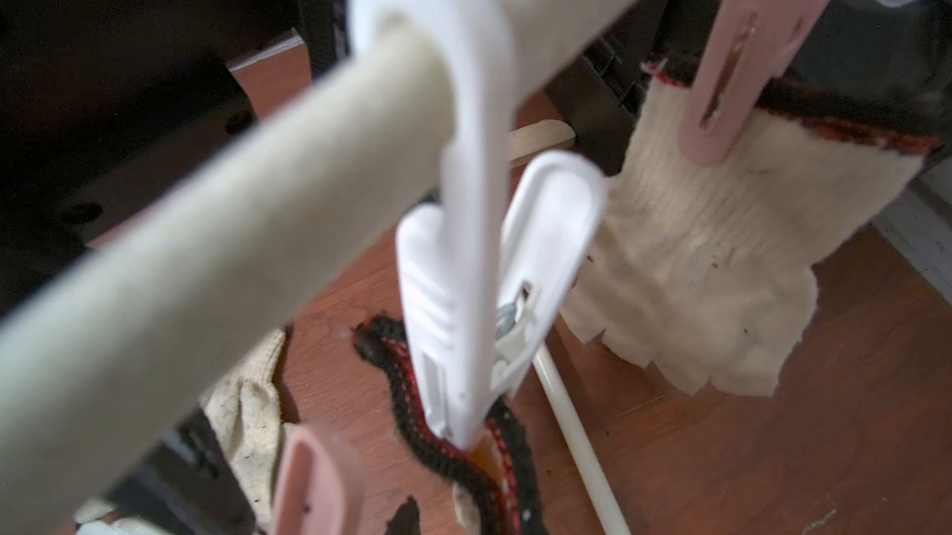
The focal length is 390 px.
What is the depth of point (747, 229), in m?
0.123
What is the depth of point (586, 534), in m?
0.245
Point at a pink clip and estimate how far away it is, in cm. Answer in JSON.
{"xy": [731, 65], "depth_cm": 10.1}
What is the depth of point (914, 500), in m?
0.233
